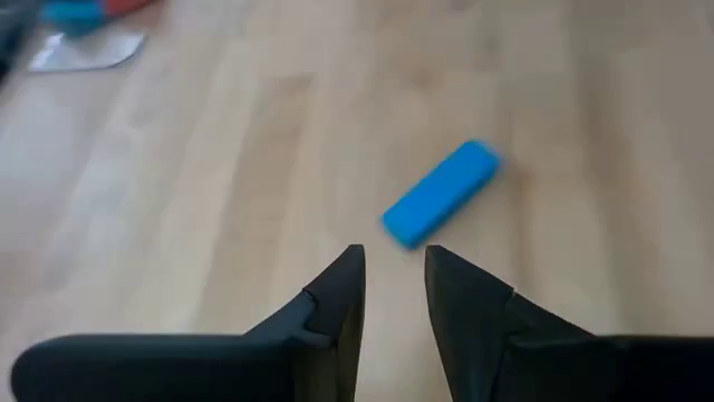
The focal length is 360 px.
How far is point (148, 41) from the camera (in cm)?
36.0
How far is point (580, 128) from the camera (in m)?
0.228
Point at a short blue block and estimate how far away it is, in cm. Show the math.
Position in the image: (415, 217)
Edges: (394, 235), (489, 149)
Size in the image = √((489 - 394)² + (235 - 149)²) = 128 px
Actual size ≈ 7.8 cm
Depth = focal length · actual size / size in the image = 360 · 7.8 / 128 = 21.9 cm
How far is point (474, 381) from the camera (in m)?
0.072
